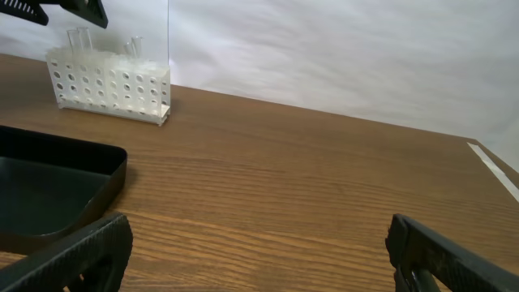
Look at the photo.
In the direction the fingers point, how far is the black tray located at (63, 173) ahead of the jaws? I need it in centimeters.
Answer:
Still 19.4 centimeters.
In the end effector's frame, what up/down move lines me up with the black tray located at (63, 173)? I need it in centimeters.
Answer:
It's 10.7 centimeters down.
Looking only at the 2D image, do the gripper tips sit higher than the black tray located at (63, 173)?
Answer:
No.
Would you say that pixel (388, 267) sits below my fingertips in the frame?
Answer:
Yes.
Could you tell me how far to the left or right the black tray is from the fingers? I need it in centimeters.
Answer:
Around 24.4 centimeters to the left.
